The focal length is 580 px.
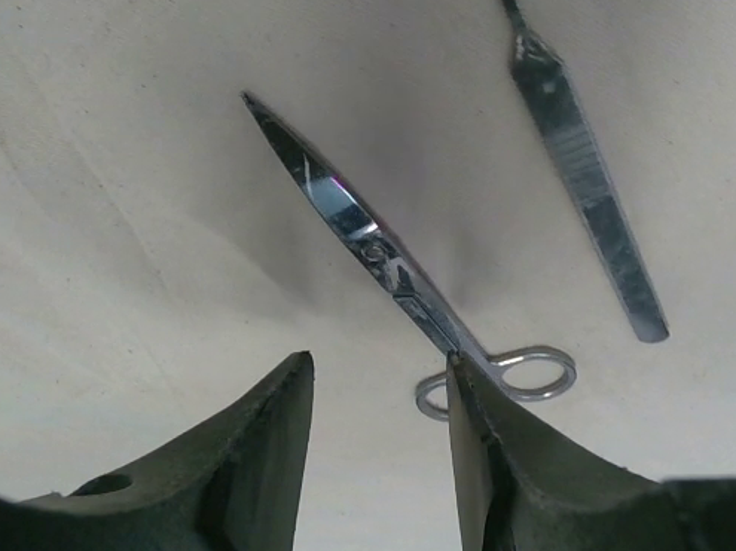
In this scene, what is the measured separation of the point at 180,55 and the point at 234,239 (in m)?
0.05

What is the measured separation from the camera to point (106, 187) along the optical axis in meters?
0.13

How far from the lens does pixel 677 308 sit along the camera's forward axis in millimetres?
154

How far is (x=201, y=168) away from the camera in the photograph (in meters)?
0.12

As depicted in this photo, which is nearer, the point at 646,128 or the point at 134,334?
the point at 646,128

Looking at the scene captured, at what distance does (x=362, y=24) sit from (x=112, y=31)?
4.3 centimetres

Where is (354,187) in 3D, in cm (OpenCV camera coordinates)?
(-0.3, -1.9, 12.7)

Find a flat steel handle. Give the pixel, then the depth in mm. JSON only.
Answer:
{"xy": [582, 186], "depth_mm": 123}

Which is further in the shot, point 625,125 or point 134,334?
point 134,334

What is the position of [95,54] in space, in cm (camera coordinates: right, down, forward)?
(-4.8, -4.0, 10.6)

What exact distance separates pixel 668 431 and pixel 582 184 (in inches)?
5.18

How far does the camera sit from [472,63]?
0.10 metres

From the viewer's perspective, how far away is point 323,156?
0.12 m

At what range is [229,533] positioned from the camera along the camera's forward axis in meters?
0.07

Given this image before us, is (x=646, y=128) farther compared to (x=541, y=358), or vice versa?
(x=541, y=358)

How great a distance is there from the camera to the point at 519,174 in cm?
12.2

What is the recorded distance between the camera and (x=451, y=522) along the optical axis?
27.8 cm

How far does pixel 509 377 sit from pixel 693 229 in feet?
0.24
